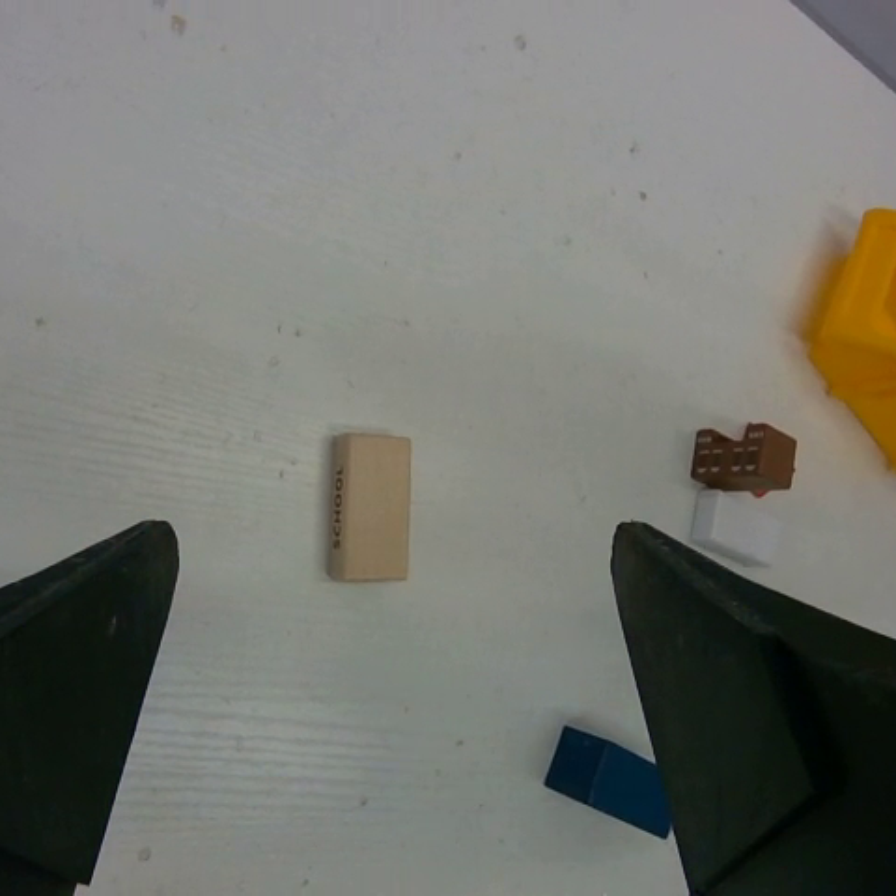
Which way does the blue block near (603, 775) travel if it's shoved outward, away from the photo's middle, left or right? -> right
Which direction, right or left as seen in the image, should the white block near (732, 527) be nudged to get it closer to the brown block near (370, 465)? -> left
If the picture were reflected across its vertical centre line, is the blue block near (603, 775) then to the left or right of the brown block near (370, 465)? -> left
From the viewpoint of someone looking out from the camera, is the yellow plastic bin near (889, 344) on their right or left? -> right
